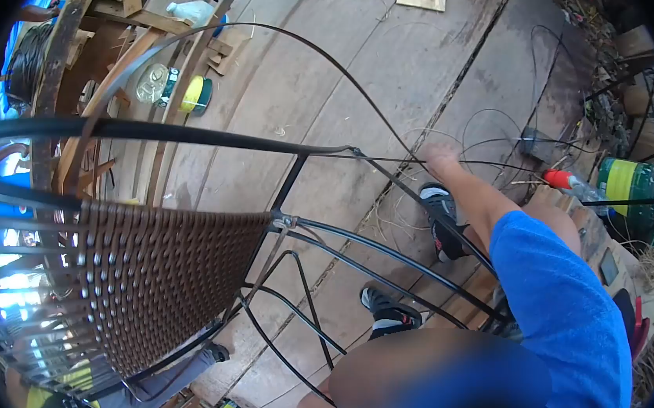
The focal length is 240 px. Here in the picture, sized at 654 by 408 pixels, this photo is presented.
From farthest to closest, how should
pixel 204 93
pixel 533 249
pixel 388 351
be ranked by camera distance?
pixel 204 93, pixel 388 351, pixel 533 249

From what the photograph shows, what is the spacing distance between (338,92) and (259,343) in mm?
1163

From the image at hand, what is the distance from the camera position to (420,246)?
71.8 centimetres

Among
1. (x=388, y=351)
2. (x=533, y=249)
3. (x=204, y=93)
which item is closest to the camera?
(x=533, y=249)

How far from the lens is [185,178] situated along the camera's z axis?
0.953 m

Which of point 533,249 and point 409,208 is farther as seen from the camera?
point 409,208

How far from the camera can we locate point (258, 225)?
30.1cm

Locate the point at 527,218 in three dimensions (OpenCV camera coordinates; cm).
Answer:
(24.2, 1.4, 21.4)

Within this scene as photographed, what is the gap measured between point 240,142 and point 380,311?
27.36 inches

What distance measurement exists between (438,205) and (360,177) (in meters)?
0.251

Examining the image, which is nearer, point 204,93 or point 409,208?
point 409,208

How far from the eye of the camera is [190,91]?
73.3 cm

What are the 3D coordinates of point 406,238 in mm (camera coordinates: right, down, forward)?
(251, 107, 727)

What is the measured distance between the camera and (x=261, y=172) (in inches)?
32.43

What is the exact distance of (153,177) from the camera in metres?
0.764

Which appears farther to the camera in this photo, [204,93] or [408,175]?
[204,93]

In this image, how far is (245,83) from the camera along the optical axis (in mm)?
788

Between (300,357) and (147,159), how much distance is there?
136.1 cm

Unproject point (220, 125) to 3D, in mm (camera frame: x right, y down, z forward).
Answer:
(-427, -320, 862)

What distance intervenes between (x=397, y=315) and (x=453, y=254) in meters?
0.255

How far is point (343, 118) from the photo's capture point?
0.721 m

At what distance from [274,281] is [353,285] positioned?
30.8cm

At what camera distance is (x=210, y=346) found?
1110 millimetres
